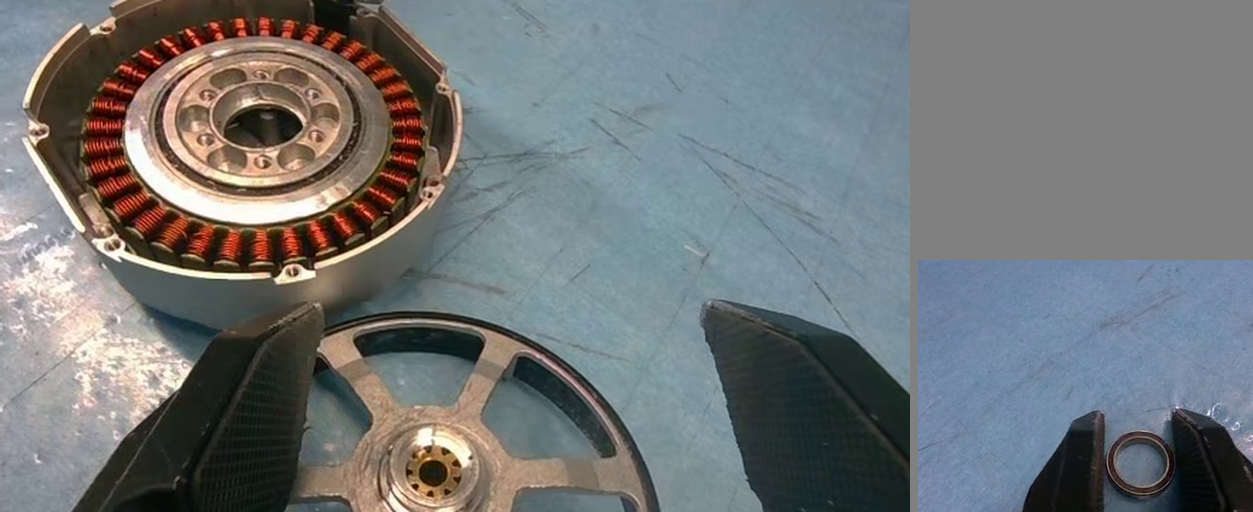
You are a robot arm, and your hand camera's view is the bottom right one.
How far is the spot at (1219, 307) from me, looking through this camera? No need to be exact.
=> About 14cm
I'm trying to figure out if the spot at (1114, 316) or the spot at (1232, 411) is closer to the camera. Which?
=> The spot at (1232, 411)
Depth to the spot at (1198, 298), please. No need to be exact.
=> About 14cm
